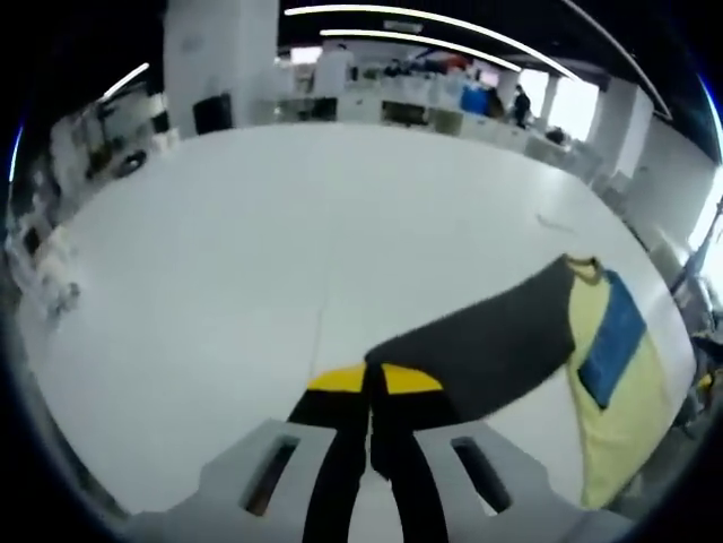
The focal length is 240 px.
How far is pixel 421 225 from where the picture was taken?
1.242ft

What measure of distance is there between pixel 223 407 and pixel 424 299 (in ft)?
0.82

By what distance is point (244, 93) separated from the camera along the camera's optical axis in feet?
5.48

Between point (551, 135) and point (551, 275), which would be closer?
point (551, 275)

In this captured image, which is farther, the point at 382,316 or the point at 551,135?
the point at 551,135

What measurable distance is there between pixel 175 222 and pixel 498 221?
0.63 m

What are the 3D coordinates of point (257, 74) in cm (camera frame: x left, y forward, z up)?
(116.6, 165.3, 194.1)

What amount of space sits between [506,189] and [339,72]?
197.8 cm

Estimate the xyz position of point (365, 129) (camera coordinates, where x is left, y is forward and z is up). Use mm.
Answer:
(22, 777, 492)

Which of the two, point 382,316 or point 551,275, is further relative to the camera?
point 551,275

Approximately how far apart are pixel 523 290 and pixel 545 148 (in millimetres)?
2811

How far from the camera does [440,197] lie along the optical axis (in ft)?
1.49

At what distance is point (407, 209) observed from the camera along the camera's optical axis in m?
0.41

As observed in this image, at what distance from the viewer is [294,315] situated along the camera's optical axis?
0.806 ft

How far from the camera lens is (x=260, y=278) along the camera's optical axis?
274 millimetres

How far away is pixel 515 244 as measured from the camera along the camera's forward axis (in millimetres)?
374

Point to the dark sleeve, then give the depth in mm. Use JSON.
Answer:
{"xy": [486, 339], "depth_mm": 228}

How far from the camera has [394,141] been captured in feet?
2.27
